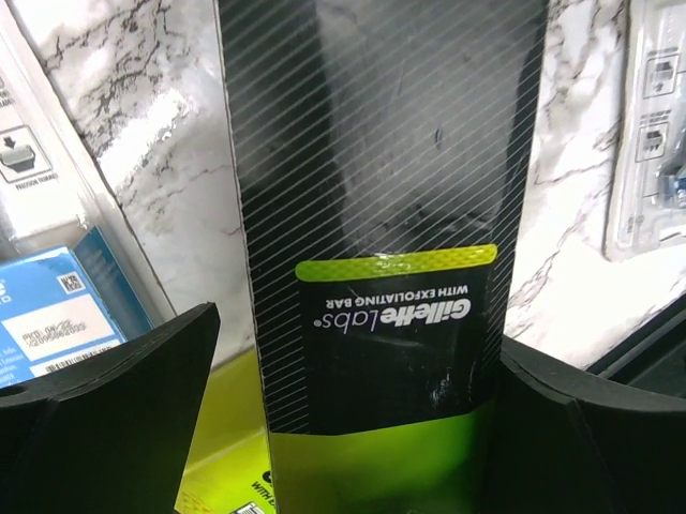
Looking through the camera, the black box at (376, 214) is about 0.074 m away.
Looking through the camera, point (641, 80) is about 0.180 m away.
Looking through the camera, point (471, 228) is about 0.078 m away.
Looking through the camera, point (148, 194) is about 0.159 m away.
Looking through the camera, point (256, 398) is about 0.164 m away.
Looking through the camera, point (567, 368) is about 0.088 m away.
Between the black box at (376, 214) and point (460, 382), the distance is 0.041 m.
The estimated distance from point (471, 228) to point (256, 398) is 0.120 m.
